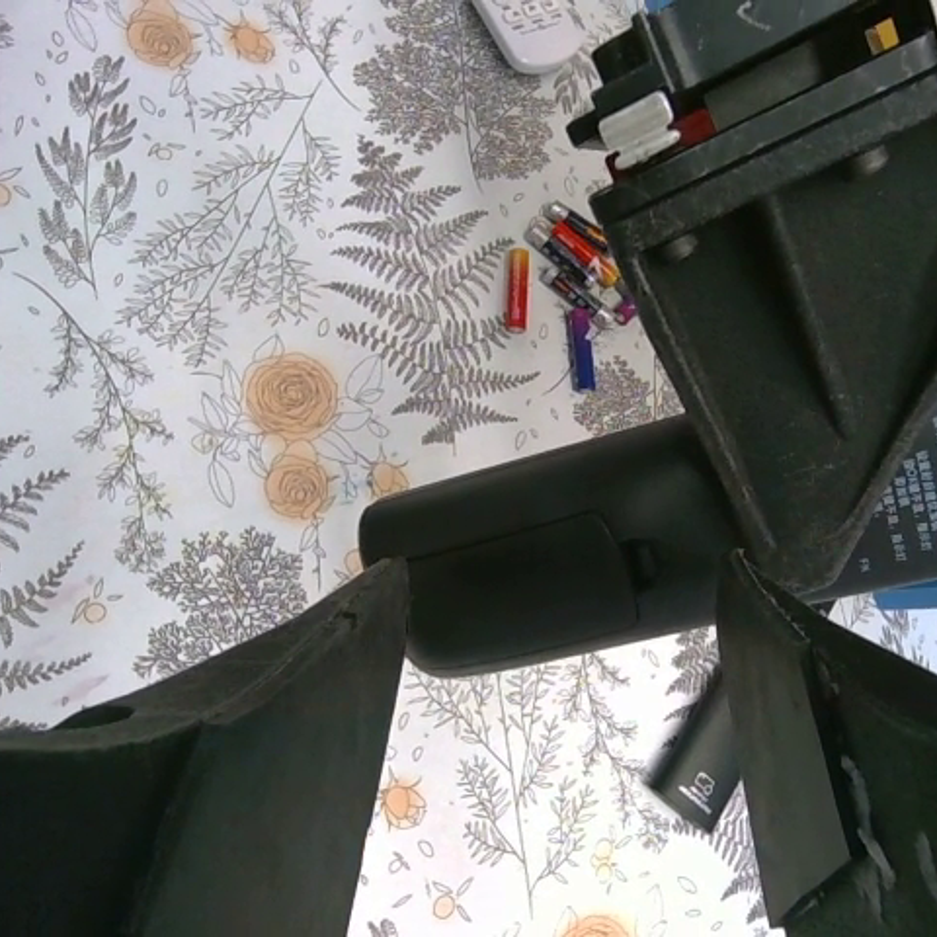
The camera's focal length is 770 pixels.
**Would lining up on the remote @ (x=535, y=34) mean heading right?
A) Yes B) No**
B

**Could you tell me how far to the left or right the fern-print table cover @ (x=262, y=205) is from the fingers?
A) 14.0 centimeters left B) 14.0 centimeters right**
A

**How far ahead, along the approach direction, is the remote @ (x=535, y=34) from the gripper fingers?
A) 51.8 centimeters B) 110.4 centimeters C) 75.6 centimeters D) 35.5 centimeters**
D

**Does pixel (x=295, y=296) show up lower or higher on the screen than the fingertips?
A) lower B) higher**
B

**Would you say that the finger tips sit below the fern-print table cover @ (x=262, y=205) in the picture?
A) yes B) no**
A

